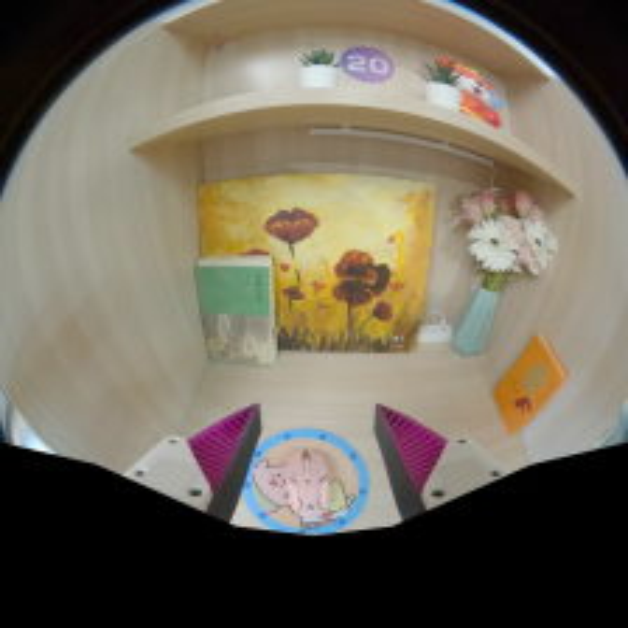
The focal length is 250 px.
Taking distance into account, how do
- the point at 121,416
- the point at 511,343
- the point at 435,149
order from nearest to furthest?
the point at 121,416 → the point at 435,149 → the point at 511,343

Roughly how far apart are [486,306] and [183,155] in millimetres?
712

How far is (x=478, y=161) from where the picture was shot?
0.35 m

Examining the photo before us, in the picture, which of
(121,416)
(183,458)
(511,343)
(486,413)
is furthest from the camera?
(511,343)

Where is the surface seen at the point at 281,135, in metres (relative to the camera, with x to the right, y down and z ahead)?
(-0.066, -0.359, 0.397)

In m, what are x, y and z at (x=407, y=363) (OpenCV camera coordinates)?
(0.224, 0.120, 0.552)

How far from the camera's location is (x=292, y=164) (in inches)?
17.08

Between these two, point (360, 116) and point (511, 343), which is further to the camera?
point (511, 343)

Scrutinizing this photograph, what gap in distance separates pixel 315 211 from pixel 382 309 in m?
0.25

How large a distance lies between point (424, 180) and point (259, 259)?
39.3cm

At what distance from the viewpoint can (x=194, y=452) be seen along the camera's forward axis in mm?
88

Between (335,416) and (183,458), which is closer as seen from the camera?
(183,458)

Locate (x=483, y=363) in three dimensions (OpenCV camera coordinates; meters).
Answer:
(0.450, 0.133, 0.528)

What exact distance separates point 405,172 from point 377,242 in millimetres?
172

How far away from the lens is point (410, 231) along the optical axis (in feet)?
1.46

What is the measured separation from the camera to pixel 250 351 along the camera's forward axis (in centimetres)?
54.4

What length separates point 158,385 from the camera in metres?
0.35

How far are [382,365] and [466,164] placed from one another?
51.7cm

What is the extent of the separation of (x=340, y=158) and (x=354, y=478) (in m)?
0.60

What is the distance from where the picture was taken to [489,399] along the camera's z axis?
1.440ft

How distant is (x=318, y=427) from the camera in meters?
0.43

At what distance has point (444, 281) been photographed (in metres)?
0.57

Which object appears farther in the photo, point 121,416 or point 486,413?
point 486,413
